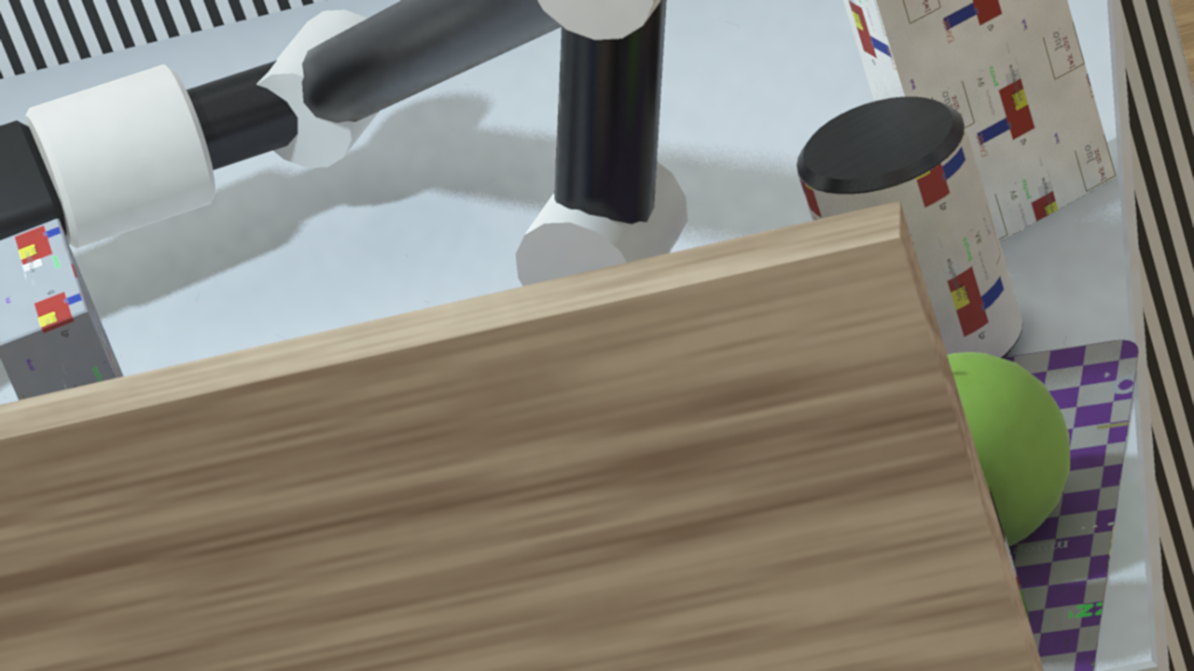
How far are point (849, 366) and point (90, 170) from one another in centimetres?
97.4

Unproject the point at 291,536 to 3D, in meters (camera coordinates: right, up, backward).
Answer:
(-0.088, -0.058, -1.303)

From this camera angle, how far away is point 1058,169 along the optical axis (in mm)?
2051

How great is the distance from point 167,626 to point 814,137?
26.95 inches

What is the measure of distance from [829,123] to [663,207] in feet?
0.281

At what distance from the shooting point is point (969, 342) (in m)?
1.945

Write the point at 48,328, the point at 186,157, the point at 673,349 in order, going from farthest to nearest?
the point at 186,157, the point at 48,328, the point at 673,349

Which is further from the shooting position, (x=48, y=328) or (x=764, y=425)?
(x=48, y=328)

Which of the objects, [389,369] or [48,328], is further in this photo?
[48,328]

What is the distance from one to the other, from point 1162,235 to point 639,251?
0.690 m

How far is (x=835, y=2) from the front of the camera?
2301 millimetres

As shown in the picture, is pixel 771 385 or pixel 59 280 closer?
pixel 771 385

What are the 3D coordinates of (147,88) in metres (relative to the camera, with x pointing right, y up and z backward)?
(-0.217, 0.120, -2.197)

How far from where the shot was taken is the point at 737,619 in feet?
4.293

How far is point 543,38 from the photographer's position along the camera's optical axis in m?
2.365

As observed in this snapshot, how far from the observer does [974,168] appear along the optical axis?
1931 millimetres

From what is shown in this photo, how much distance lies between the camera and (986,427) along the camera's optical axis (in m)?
1.798

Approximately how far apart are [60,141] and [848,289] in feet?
3.250

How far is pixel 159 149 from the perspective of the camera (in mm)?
2186

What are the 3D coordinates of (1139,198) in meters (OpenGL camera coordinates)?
(0.301, 0.076, -2.517)

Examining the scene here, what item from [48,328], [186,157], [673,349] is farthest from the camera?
[186,157]

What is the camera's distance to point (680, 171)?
219.7 centimetres

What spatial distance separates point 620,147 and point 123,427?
2.029ft
